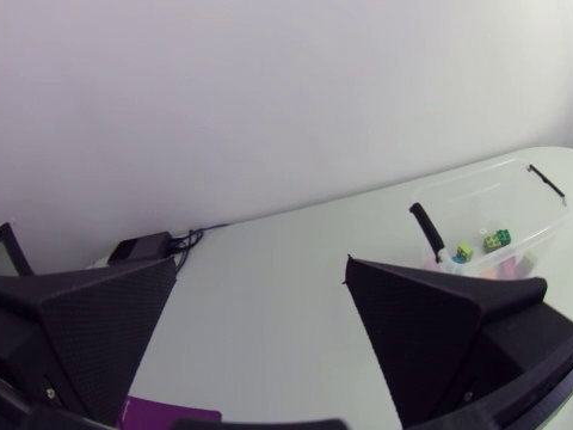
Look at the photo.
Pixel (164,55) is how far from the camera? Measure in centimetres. roughly 53.3 centimetres
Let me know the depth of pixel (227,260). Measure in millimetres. roughly 717 millimetres
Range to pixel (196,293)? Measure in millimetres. roughly 647 millimetres
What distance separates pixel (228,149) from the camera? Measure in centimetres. roughly 69.7 centimetres
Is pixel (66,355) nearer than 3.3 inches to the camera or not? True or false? true
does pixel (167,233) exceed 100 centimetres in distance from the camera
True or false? false
